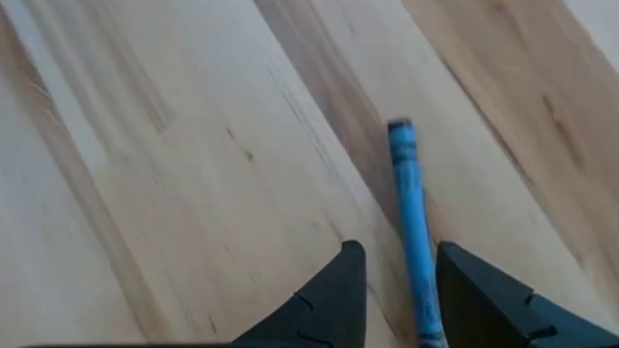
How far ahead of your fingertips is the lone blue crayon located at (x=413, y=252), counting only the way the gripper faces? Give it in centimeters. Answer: 1.8
